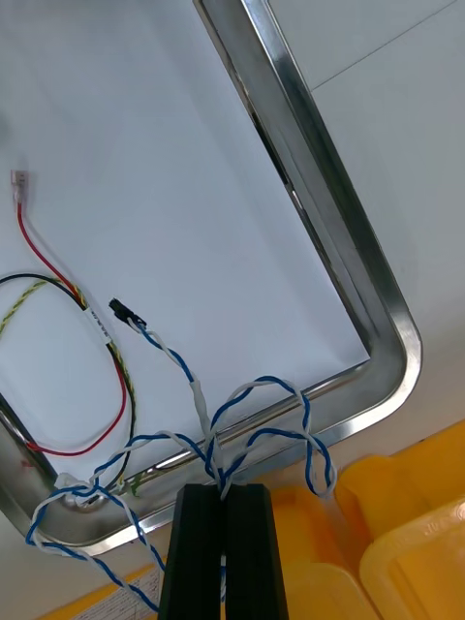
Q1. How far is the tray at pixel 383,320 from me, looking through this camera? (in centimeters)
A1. 20.7 cm

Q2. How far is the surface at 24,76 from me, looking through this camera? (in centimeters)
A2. 19.5 cm

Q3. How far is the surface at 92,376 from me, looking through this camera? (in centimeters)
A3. 23.4 cm

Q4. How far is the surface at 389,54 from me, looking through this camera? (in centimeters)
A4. 19.9 cm

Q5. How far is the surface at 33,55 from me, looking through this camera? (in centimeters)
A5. 19.3 cm

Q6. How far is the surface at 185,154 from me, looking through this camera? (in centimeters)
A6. 20.6 cm

